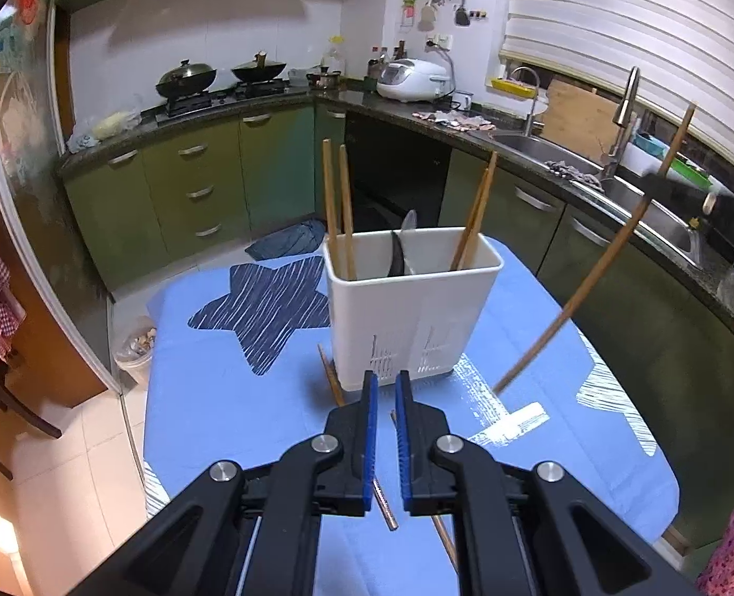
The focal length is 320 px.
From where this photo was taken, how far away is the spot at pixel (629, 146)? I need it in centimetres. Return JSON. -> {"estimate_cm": 83.3}
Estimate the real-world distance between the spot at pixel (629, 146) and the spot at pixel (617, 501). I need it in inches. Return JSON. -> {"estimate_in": 49.4}
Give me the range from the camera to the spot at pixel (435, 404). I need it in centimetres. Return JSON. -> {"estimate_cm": 33.3}
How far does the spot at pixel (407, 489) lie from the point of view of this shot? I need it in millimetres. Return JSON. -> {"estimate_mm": 69}
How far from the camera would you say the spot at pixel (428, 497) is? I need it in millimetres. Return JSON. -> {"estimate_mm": 65}
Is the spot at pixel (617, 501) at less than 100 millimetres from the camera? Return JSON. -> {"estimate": false}
